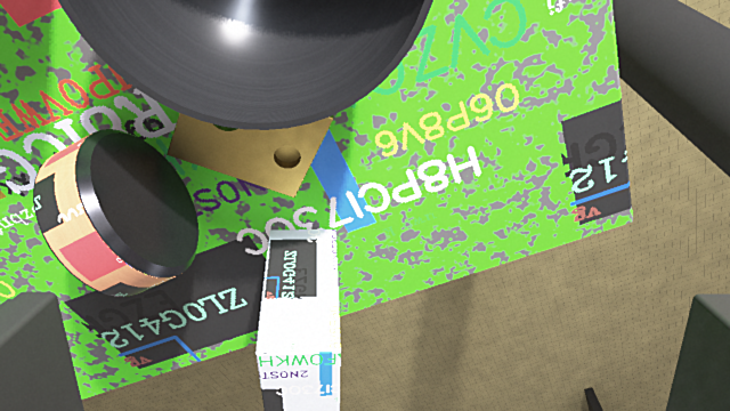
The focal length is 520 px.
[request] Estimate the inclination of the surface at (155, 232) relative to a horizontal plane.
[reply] 90°.
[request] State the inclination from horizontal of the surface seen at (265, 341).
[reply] 90°.
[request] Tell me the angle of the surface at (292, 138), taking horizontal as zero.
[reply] 0°.
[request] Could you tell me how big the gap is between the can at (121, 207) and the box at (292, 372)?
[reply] 4 cm.
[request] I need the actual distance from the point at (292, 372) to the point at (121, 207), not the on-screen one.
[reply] 12 cm.
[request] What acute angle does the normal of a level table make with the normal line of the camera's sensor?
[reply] 38°.
